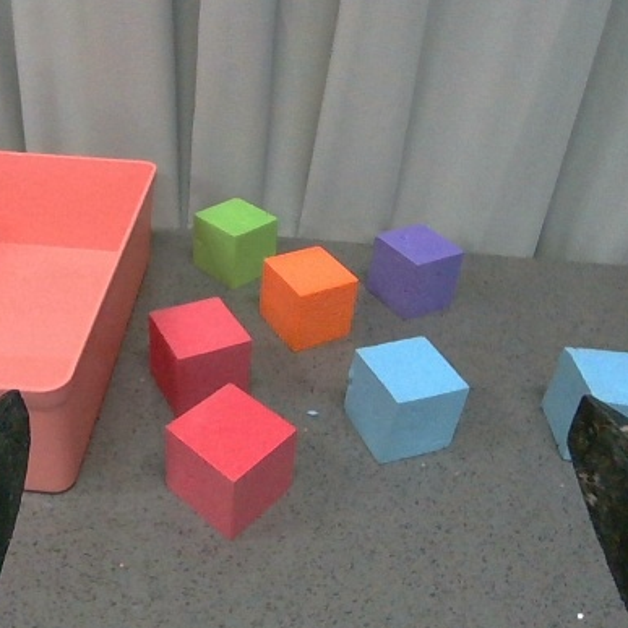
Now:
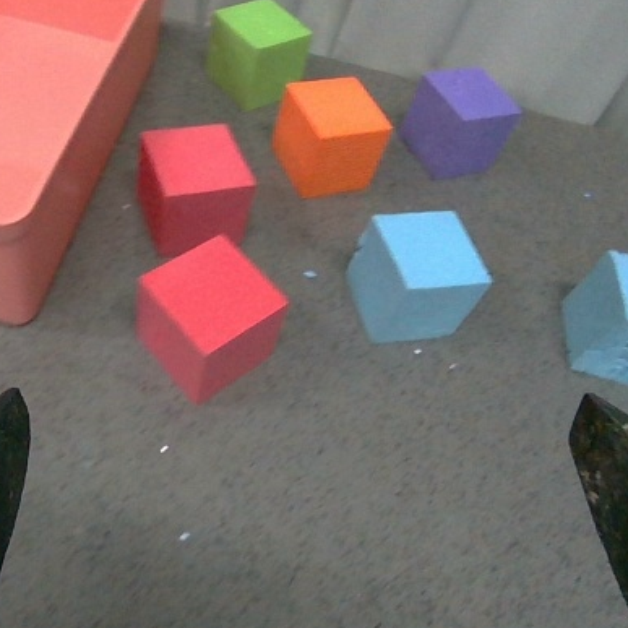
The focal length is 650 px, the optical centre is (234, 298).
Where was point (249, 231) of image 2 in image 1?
[252, 384]
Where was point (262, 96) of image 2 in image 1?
[244, 274]
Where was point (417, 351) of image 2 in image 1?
[422, 464]
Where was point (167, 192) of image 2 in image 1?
[178, 356]
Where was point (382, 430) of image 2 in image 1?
[404, 539]
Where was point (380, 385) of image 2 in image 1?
[394, 499]
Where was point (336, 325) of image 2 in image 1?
[344, 453]
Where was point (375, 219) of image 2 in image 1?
[358, 352]
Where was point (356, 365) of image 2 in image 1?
[369, 485]
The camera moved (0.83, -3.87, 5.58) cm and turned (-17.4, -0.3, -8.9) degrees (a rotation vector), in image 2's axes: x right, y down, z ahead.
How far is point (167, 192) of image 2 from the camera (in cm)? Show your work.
In image 1: (178, 356)
Lens distortion: small
With the camera's turn undone = (178, 356) rotated by (17.4, 0.3, 8.9) degrees = (187, 148)
Parallax in y = 148 - 192 = -44 px
Pixels from centre = 148 - 298 = -150 px
Depth = (focal length * move down - pixels from centre * move ahead) / parallax = (650 * (-3.87) - (-150) * 5.58) / (-44) = (-2515.5 - (-837)) / (-44) = -1678.5 / (-44) = 38.1 cm
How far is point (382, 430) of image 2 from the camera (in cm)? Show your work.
In image 1: (404, 539)
Lens distortion: small
With the camera's turn undone = (404, 539) rotated by (17.4, 0.3, 8.9) degrees = (374, 354)
Parallax in y = 354 - 430 = -76 px
Pixels from centre = 354 - 298 = 56 px
Depth = (focal length * move down - pixels from centre * move ahead) / parallax = (650 * (-3.87) - 56 * 5.58) / (-76) = (-2515.5 - 312.48) / (-76) = -2827.98 / (-76) = 37.2 cm
